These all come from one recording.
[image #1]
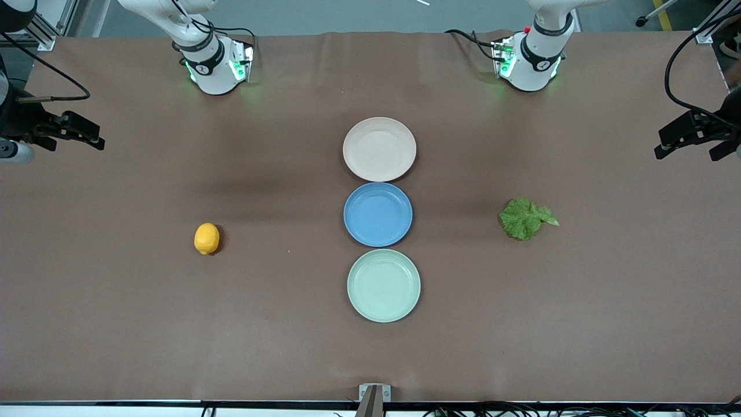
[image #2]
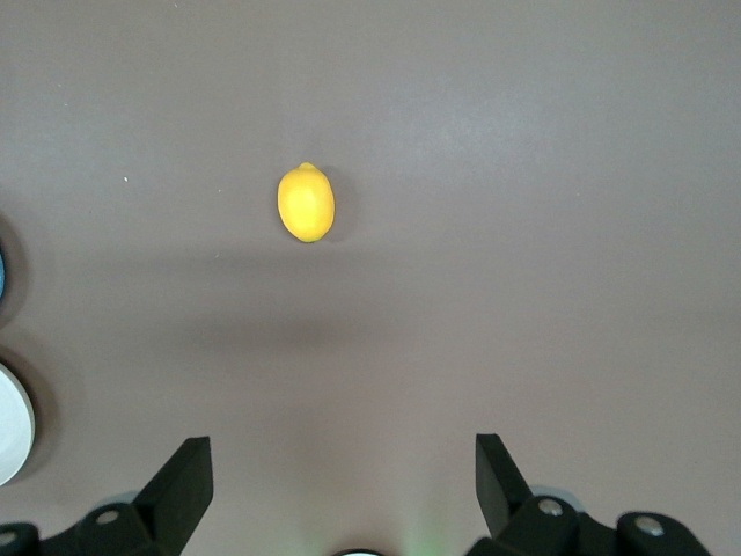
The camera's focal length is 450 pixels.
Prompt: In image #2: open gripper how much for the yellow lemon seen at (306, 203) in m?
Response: I'd put it at 0.066m.

